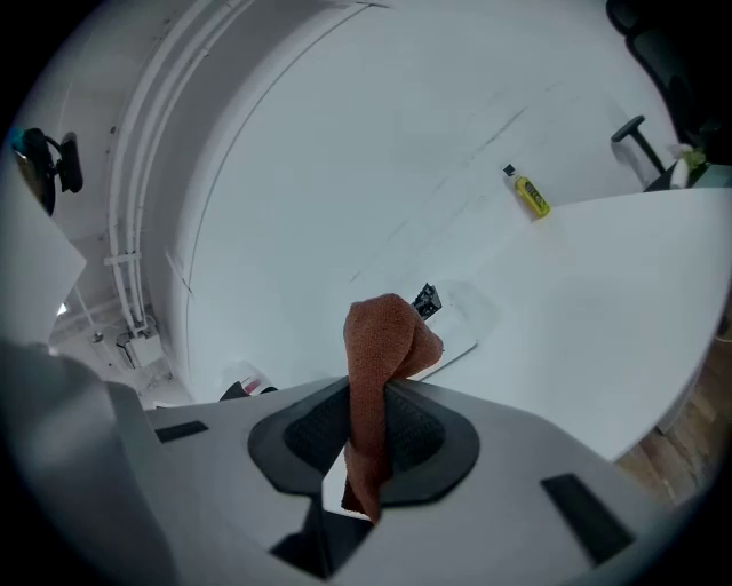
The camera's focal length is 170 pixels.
The spot at pixel (386, 308) and the spot at pixel (359, 175): which is further from the camera?
The spot at pixel (359, 175)
Out of the spot at pixel (261, 386) and the spot at pixel (391, 248), which one is the farther away?
The spot at pixel (261, 386)
Depth estimate for the spot at pixel (278, 365), please. Roughly is fine.
1024 mm
Of the spot at pixel (459, 276) and the spot at pixel (329, 267), is the latter farther from the camera? Answer yes or no.
Yes
Not the pixel distance, the real one: how far is the spot at pixel (459, 276) from the spot at pixel (386, 308)? Roughly is fine.
586 mm
If you measured straight from the spot at pixel (359, 175) to the spot at pixel (329, 267) with a ruler, what would you get? Roughly is fine.
387 mm
